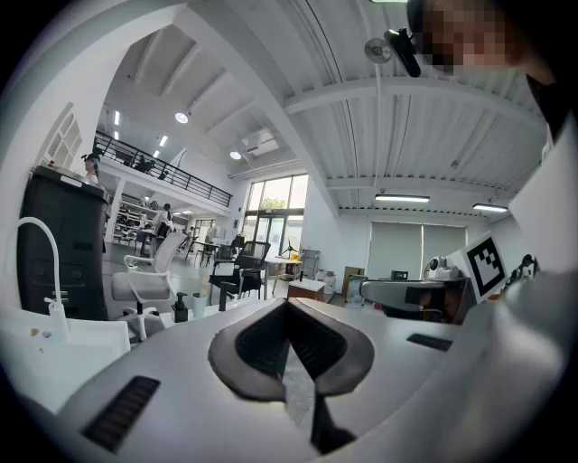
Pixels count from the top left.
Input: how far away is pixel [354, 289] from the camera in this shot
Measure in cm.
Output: 337.1 cm
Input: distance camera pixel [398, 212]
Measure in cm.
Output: 360.2 cm
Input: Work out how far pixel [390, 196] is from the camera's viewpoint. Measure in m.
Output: 2.349 m
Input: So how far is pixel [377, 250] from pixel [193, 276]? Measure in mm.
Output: 5038 mm
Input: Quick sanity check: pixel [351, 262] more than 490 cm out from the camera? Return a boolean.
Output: false
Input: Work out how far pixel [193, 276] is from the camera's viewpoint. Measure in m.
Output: 2.627 m
